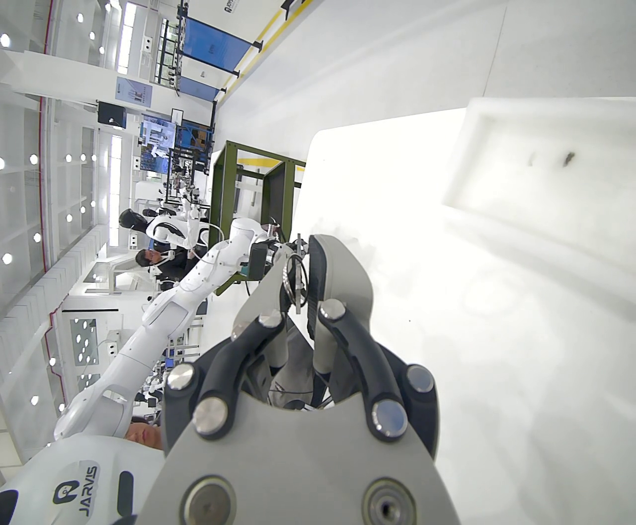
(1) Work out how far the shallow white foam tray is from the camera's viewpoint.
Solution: 0.25 metres
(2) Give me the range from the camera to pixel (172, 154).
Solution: 5.31 metres
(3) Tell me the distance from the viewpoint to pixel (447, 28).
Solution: 1.00 metres
